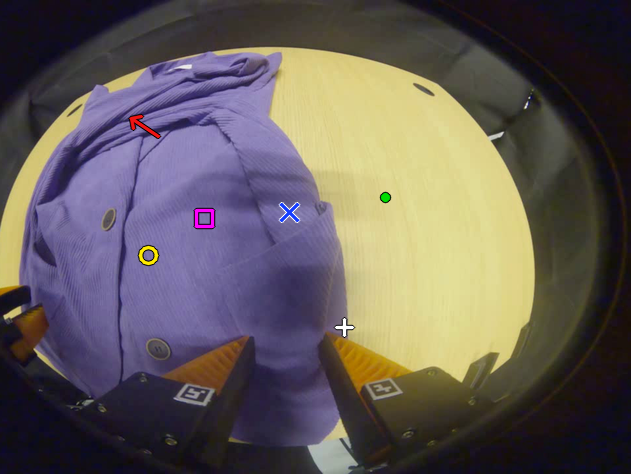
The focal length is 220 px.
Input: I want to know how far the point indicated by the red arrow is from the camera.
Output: 12.5 centimetres.
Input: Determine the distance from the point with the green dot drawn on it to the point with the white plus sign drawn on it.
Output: 12.3 centimetres.
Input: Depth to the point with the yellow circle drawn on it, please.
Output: 12.0 centimetres.
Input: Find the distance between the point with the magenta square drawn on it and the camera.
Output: 13.5 centimetres.
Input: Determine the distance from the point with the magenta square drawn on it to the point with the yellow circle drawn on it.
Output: 5.6 centimetres.
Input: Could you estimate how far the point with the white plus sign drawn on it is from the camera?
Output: 13.4 centimetres.
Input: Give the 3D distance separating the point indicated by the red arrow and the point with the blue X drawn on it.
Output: 22.0 centimetres.
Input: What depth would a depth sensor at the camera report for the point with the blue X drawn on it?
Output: 13.8 centimetres.
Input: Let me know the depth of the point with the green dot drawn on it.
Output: 17.4 centimetres.
